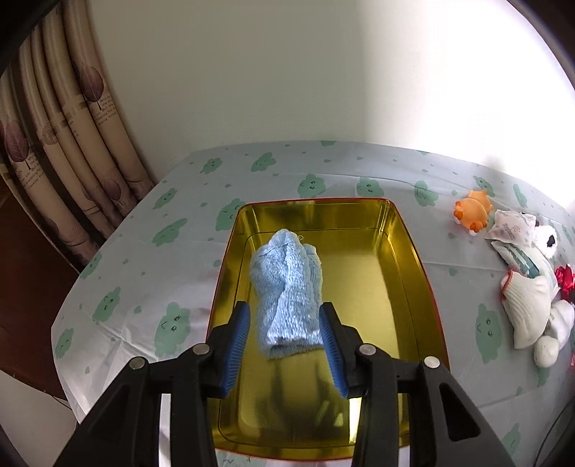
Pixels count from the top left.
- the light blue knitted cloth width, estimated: 57 millimetres.
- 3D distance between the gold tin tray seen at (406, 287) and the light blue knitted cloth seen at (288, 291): 121 millimetres.
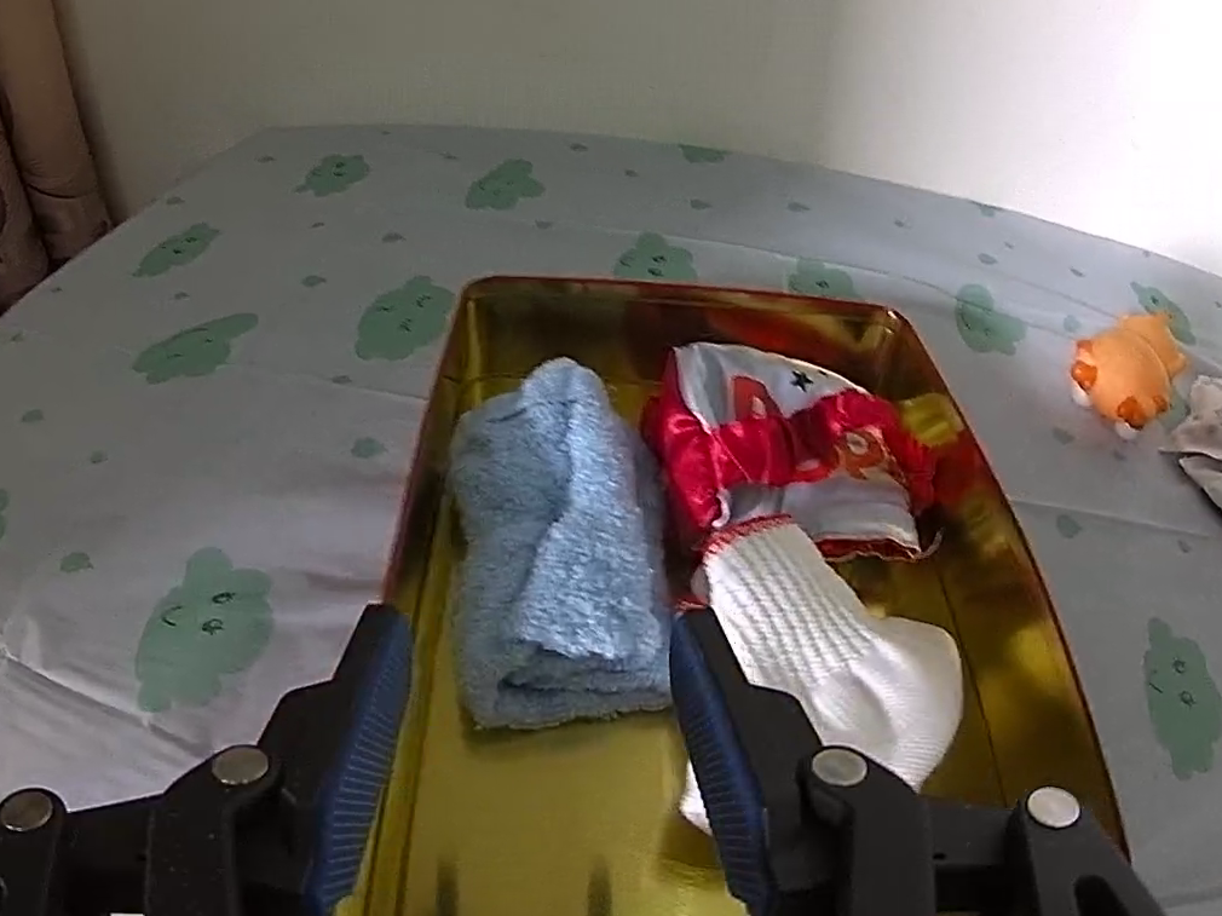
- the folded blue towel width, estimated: 57 millimetres.
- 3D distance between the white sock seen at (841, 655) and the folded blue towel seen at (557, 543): 80 millimetres.
